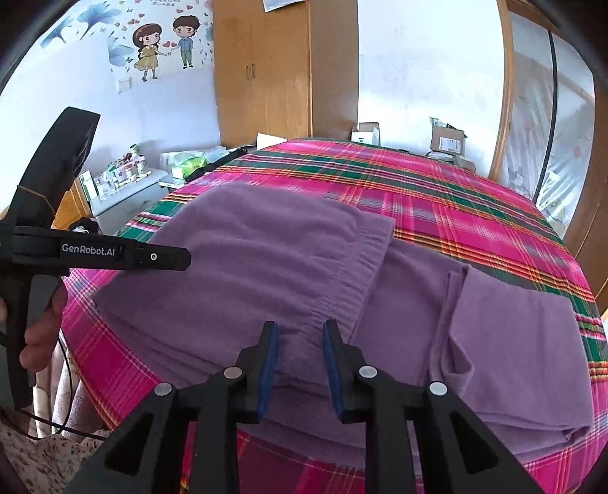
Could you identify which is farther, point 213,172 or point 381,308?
point 213,172

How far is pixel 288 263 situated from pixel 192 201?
15.2 cm

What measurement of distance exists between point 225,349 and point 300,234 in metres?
0.11

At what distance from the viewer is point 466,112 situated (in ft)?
2.84

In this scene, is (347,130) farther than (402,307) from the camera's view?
Yes

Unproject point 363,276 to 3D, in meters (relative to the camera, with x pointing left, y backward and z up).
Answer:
(-0.041, -0.155, -0.007)

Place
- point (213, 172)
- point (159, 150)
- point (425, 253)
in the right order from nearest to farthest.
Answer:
point (425, 253) → point (213, 172) → point (159, 150)

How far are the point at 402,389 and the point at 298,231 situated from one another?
0.475 feet

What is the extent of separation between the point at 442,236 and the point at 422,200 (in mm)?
100

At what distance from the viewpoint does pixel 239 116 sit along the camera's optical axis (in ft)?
4.04

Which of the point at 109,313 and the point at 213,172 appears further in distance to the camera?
the point at 213,172

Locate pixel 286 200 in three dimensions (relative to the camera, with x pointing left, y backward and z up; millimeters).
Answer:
(15, -220, 63)

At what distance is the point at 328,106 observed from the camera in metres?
1.06

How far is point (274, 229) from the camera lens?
19.5 centimetres

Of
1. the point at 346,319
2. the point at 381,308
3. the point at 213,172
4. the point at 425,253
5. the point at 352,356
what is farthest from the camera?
the point at 213,172

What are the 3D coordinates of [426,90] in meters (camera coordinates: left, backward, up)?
(-0.736, -0.940, 1.047)

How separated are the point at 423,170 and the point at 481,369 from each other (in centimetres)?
45.7

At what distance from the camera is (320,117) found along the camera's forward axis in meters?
1.05

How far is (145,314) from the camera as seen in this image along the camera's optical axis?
14.5 centimetres

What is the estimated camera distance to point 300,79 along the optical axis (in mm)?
873

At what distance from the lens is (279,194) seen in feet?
0.75

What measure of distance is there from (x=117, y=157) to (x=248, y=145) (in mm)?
825

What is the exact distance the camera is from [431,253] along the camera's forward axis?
0.587ft
